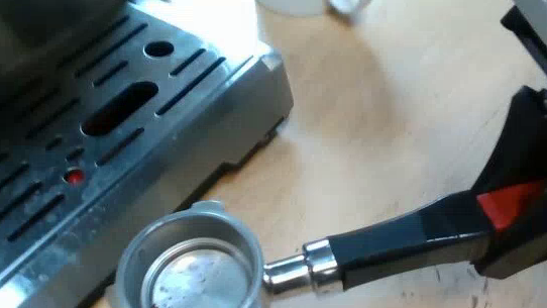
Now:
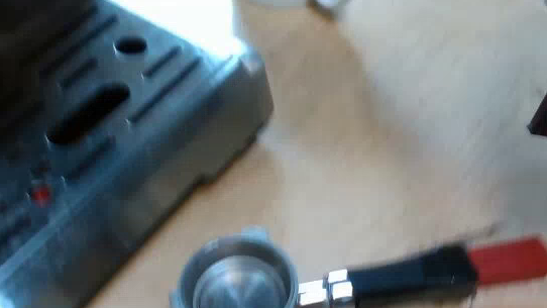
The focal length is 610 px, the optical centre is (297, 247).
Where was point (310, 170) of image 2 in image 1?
[328, 159]
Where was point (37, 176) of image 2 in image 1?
[72, 161]
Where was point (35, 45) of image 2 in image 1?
[72, 51]
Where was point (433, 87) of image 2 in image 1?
[448, 81]
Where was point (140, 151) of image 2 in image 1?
[166, 138]
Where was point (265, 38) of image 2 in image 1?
[286, 44]
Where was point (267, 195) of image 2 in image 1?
[288, 183]
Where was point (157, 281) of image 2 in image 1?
hidden
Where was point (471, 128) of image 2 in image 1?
[486, 117]
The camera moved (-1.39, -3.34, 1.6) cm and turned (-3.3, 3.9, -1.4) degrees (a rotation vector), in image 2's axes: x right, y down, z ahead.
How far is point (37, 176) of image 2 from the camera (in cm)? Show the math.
In image 1: (72, 161)
Lens distortion: small
Without the rotation = (72, 161) rotated by (3.3, -3.9, 1.4) degrees = (24, 116)
Parallax in y = 116 - 176 = -60 px
Pixels from centre = 116 - 247 = -131 px
Depth = (focal length × move down - pixels from centre × move ahead) / parallax = (610 × (-3.34) - (-131) × 1.6) / (-60) = (-2037.4 - (-209.6)) / (-60) = -1827.8 / (-60) = 30.5 cm
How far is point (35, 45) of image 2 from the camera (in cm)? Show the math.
In image 1: (72, 51)
Lens distortion: small
Without the rotation = (72, 51) rotated by (3.3, -3.9, 1.4) degrees = (24, -1)
Parallax in y = -1 - 45 = -46 px
Pixels from centre = -1 - 247 = -248 px
Depth = (focal length × move down - pixels from centre × move ahead) / parallax = (610 × (-3.34) - (-248) × 1.6) / (-46) = (-2037.4 - (-396.8)) / (-46) = -1640.6 / (-46) = 35.7 cm
